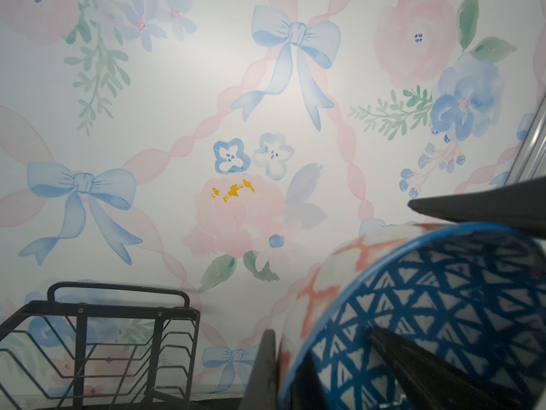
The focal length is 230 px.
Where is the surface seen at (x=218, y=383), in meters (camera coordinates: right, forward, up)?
(-0.117, 0.497, -0.364)

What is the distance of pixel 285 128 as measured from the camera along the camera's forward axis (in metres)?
0.397

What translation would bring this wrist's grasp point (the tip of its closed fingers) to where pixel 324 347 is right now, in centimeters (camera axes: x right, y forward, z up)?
(2.3, 1.9, -1.3)

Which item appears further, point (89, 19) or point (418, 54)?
point (418, 54)

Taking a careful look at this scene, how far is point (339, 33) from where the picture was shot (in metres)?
0.374

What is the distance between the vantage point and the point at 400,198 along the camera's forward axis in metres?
0.460

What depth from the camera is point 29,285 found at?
15.25 inches

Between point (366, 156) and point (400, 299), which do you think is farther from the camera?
point (366, 156)

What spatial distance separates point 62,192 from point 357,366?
1.483 feet

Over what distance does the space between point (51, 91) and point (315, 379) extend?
1.504 ft

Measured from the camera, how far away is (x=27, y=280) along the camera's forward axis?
38.5 centimetres

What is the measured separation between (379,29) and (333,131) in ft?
0.547

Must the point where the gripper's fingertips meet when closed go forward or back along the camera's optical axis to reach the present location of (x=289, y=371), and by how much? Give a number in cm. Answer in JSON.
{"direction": "back", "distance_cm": 2.7}

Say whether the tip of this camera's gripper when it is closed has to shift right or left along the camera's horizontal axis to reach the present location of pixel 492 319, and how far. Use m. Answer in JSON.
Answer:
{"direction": "right", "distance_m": 0.096}

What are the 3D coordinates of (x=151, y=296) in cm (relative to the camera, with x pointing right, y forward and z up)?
(-22.1, 42.6, -15.6)

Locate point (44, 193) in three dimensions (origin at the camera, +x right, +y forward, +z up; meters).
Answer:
(-0.343, 0.360, 0.017)

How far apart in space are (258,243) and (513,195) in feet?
1.290

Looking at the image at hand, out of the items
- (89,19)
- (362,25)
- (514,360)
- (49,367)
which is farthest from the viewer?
(49,367)

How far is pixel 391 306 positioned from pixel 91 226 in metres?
0.443

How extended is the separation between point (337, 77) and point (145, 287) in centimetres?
46.5

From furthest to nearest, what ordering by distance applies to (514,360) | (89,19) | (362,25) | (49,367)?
(49,367) → (362,25) → (89,19) → (514,360)

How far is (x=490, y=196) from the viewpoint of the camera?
70 millimetres

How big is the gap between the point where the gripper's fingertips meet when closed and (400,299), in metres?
0.071

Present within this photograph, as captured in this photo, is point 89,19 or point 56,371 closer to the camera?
point 89,19

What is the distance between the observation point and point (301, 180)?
1.385ft

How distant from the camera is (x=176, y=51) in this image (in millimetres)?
346

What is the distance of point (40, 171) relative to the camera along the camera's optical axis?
35.3 centimetres
